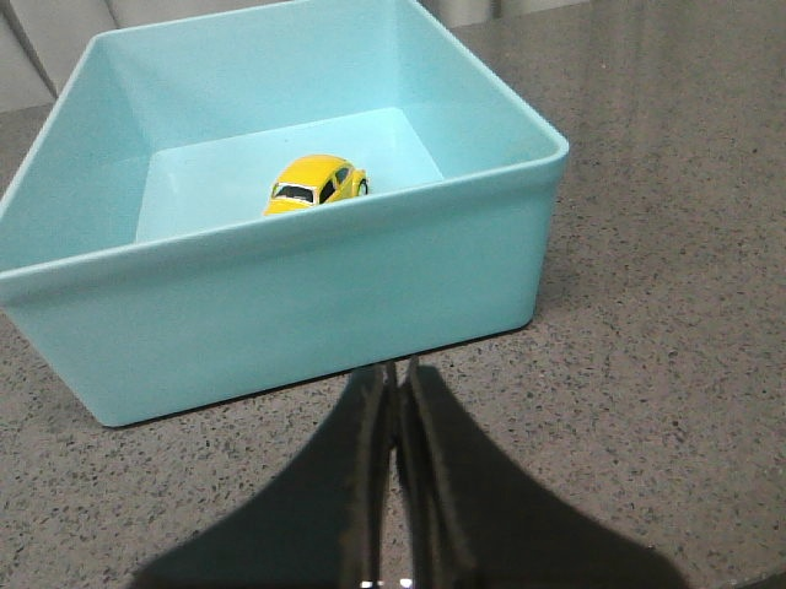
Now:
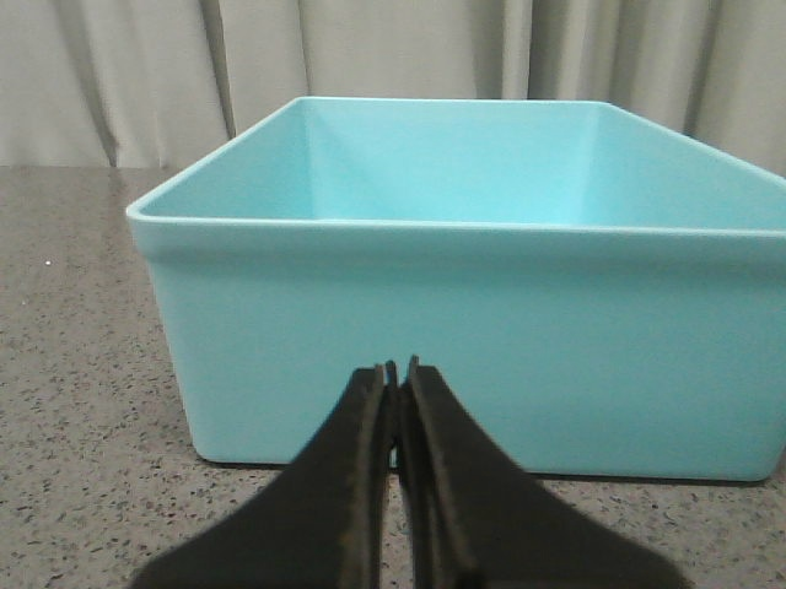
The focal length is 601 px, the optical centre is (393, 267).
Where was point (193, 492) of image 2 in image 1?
[107, 455]
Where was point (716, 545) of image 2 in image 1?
[491, 383]
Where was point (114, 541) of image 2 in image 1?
[56, 511]
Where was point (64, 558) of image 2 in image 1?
[21, 535]
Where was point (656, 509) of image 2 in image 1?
[452, 367]
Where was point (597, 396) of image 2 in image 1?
[394, 306]
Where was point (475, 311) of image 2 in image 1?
[283, 276]
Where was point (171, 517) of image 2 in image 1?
[95, 479]
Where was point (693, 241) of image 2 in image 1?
[425, 192]
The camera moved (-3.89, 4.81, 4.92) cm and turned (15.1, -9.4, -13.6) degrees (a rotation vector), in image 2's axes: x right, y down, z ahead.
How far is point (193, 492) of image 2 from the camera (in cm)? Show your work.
Match in image 1: (107, 455)
Lens distortion: small
With the camera's turn undone = (107, 455) rotated by (-15.1, 9.4, 13.6) degrees = (141, 558)
Shift in y = 558 - 492 = 66 px
Pixels from centre = 558 - 267 = 291 px
Depth = (focal length * move down - pixels from centre * move ahead) / shift = (601 * 4.81 - 291 * 4.92) / 66 = (2890.81 - 1431.72) / 66 = 1459.09 / 66 = 22.1 cm
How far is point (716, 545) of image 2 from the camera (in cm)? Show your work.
Match in image 1: (491, 383)
Lens distortion: small
With the camera's turn undone = (491, 383) rotated by (-15.1, 9.4, 13.6) degrees = (555, 604)
Shift in x = 555 - 716 = -161 px
Pixels from centre = 555 - 393 = 162 px
Depth = (focal length * move right - pixels from centre * move ahead) / shift = (601 * (-3.89) - 162 * 4.92) / (-161) = (-2337.89 - 797.04) / (-161) = -3134.93 / (-161) = 19.5 cm
